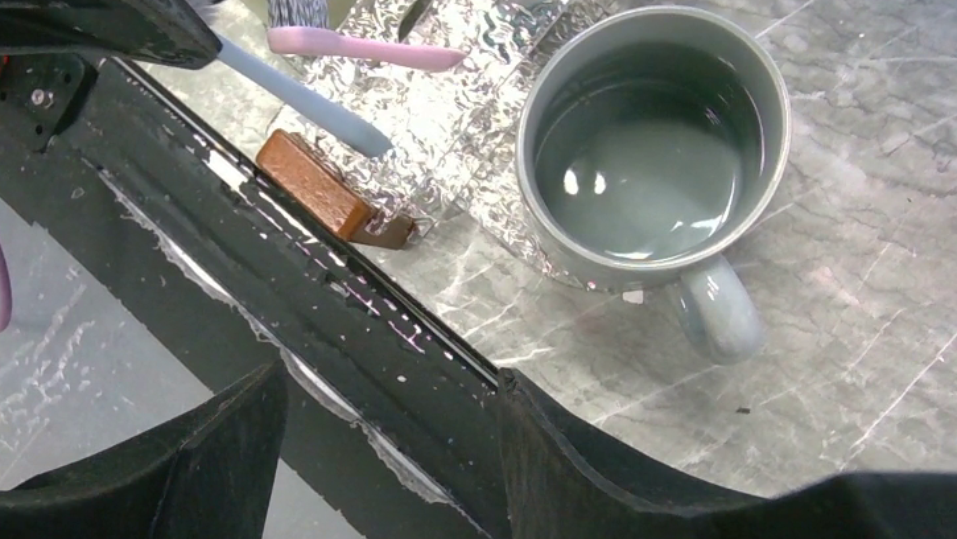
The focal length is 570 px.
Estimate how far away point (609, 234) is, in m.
0.276
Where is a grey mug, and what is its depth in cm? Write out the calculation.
Location: (654, 31)
Opposite edges: (516, 161), (772, 194)
Size in pixels = √((772 − 516)² + (194 − 161)²) = 258 px
True size ≈ 8.5 cm
Depth = focal length × true size ÷ size in pixels = 570 × 8.5 ÷ 258 = 18.8 cm
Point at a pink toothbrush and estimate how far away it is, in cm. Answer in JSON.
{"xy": [293, 40], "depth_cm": 13.2}
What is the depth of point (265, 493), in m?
0.128
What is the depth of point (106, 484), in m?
0.072
